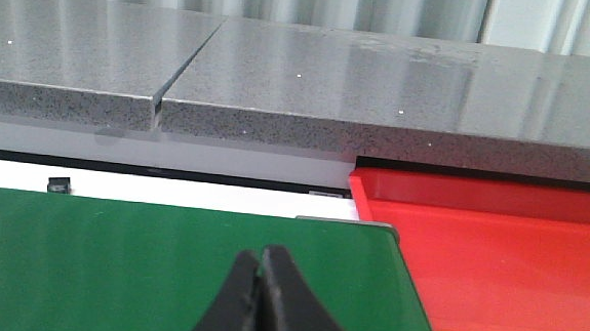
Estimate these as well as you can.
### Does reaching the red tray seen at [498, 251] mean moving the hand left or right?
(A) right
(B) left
(A)

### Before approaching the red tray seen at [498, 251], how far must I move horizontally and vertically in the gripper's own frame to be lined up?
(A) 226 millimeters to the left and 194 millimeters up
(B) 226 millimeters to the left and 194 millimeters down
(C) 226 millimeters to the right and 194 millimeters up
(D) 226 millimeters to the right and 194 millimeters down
(D)

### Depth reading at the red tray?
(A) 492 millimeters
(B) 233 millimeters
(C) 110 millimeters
(A)

